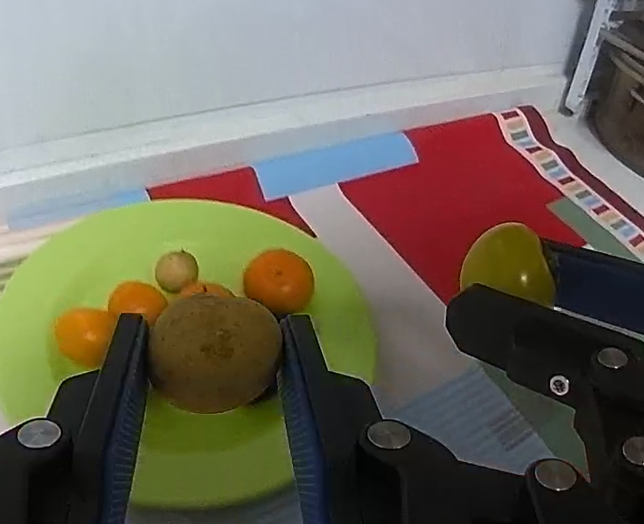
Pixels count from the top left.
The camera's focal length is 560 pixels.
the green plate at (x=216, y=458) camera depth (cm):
25.9
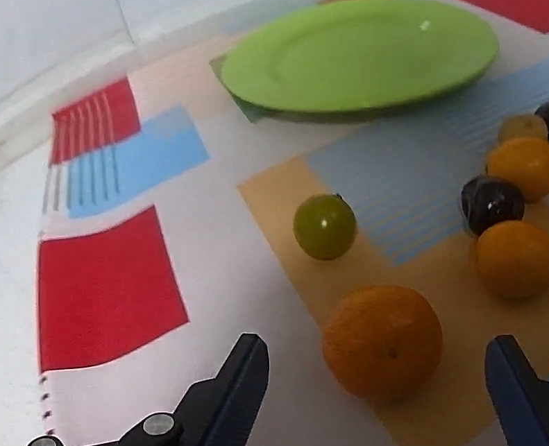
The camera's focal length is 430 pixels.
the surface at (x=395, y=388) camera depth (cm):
12.5
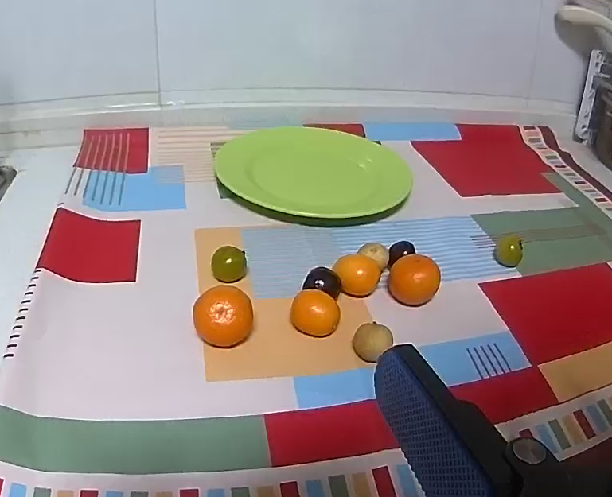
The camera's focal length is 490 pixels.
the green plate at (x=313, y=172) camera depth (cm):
55.6
